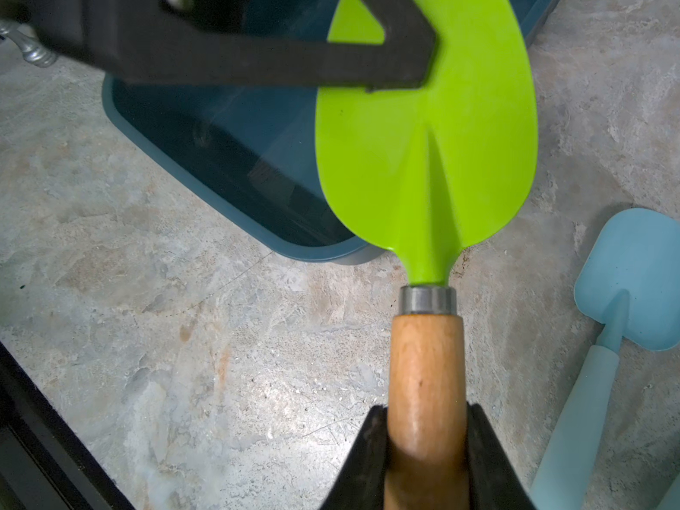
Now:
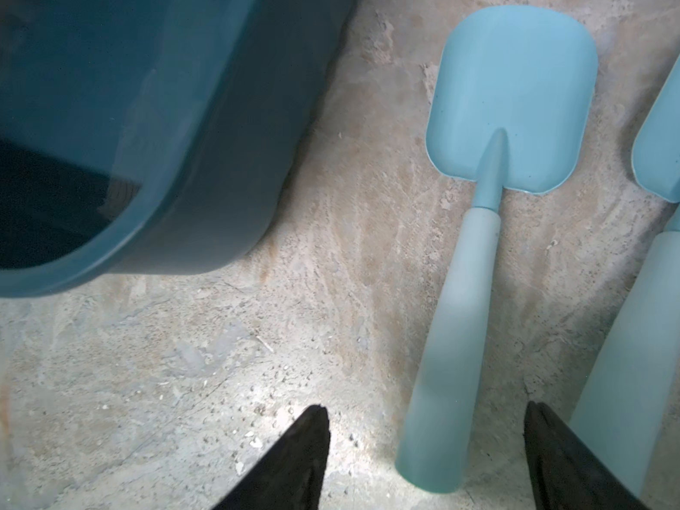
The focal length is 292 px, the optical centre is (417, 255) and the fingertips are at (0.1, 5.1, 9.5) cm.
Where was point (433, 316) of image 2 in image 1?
[558, 413]
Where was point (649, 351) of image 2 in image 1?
out of view
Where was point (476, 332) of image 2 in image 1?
[594, 439]
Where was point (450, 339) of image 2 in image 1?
[574, 438]
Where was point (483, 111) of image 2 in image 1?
[617, 275]
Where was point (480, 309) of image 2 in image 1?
[599, 423]
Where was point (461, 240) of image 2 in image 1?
[589, 365]
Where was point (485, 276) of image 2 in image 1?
[605, 400]
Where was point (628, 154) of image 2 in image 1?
out of view
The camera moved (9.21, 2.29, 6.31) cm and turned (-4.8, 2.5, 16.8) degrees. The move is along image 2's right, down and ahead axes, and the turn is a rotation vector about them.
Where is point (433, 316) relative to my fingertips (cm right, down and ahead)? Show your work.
In image 1: (558, 413)
Lens distortion: small
Without the rotation = (558, 413) rotated by (4.8, -2.5, -16.8) degrees = (572, 338)
Disparity in x = 572 - 433 = 139 px
Pixels from centre = 572 - 417 = 155 px
Depth = (focal length * move right - pixels from centre * move ahead) / disparity = (292 * 9.21 - 155 * 6.31) / 139 = (2689.32 - 978.05) / 139 = 1711.27 / 139 = 12.3 cm
Right of the camera ≈ 0.7 cm
Down from the camera ≈ 2.4 cm
Offset = (right, down, depth) - fingertips = (0.7, 2.4, 12.3) - (0.1, 5.1, 9.5) = (0.6, -2.7, 2.8) cm
Between the fingers? no
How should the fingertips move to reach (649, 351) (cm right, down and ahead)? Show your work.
In image 1: out of view, so can't triangulate
Estimated depth ≈ 10.6 cm
Right of the camera ≈ 8.4 cm
Down from the camera ≈ 3.3 cm
Offset = (right, down, depth) - fingertips = (8.4, 3.3, 10.6) - (0.1, 5.1, 9.5) = (8.3, -1.8, 1.1) cm
Between the fingers? no
